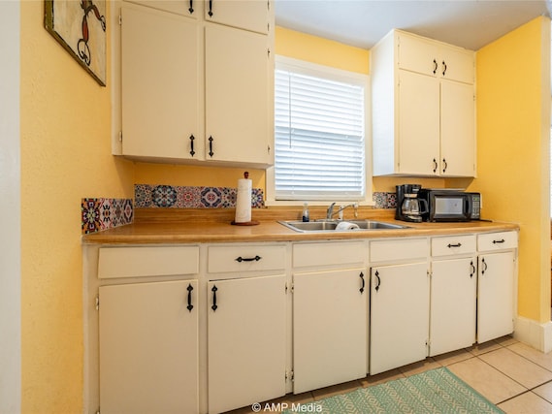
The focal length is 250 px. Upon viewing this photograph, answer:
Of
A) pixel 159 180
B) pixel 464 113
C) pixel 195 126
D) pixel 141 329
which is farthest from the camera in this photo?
pixel 464 113

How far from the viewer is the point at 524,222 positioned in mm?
1822

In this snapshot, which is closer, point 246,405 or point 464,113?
point 246,405

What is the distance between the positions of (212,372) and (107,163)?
1.20m

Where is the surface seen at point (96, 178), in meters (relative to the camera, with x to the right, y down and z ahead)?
(-0.87, -0.14, 1.24)

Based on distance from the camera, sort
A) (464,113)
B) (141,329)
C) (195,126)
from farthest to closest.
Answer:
(464,113), (195,126), (141,329)

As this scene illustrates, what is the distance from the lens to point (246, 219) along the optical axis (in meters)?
1.68

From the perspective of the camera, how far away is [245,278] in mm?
1236

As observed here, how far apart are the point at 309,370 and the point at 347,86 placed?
2213 mm

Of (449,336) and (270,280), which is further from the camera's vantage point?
(449,336)

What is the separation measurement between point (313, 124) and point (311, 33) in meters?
0.74

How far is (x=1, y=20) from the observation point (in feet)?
2.24

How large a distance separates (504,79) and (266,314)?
8.60 feet

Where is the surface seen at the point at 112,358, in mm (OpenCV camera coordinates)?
(-727, 675, 1136)

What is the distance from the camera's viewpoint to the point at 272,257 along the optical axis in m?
1.26

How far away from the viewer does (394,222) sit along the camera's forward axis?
2.06 metres

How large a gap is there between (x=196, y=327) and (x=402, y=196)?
6.39ft

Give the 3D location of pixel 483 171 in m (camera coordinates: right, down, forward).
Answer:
(1.88, -0.32, 2.13)

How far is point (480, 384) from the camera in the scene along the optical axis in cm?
141

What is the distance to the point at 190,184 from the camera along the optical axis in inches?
72.4

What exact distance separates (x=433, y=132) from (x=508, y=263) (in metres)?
1.19

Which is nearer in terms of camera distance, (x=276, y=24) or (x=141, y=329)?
(x=141, y=329)

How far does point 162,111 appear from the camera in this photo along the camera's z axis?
1.46 m
